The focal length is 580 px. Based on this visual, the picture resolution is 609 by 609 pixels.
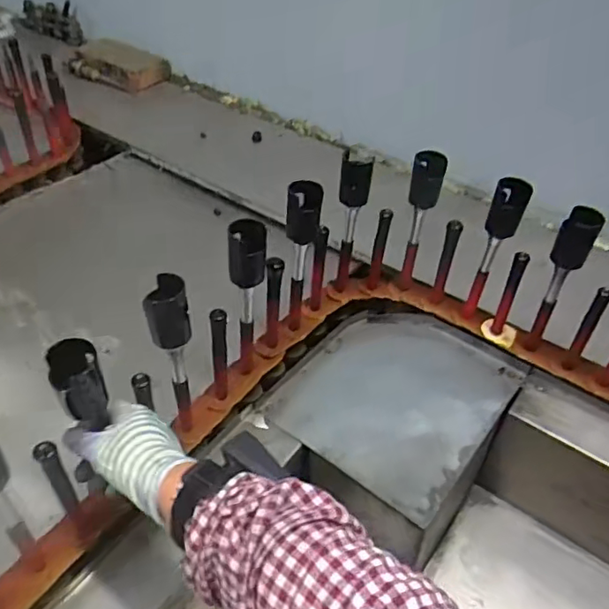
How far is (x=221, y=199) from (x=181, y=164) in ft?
0.440

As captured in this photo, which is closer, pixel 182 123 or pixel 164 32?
pixel 182 123

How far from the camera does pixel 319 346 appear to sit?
85.2 centimetres

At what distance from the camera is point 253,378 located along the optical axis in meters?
0.764

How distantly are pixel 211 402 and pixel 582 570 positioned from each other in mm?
551

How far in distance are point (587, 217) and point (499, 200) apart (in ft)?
0.325

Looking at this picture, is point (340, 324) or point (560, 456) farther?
point (340, 324)

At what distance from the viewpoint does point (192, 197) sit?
109.6 cm

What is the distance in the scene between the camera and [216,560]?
401 millimetres

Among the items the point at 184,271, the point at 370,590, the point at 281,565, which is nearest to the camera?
the point at 370,590

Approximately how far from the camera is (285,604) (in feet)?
1.153

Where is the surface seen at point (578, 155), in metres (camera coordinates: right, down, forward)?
(0.502, -0.272, 1.069)

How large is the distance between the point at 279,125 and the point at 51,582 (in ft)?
3.358

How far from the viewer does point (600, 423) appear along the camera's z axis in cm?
77.5

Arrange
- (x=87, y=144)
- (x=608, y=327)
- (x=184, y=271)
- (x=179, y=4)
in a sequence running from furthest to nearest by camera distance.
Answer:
1. (x=179, y=4)
2. (x=87, y=144)
3. (x=184, y=271)
4. (x=608, y=327)

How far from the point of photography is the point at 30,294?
974 millimetres

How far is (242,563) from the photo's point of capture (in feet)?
1.221

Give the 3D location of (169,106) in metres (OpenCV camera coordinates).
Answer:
(-0.313, -0.461, 1.357)

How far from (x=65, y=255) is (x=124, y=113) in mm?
456

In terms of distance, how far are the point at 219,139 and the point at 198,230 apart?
29.2cm

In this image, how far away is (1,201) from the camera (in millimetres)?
1062

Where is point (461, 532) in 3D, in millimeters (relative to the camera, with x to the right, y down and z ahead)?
(221, 321, 821)

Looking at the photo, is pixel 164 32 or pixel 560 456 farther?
pixel 164 32
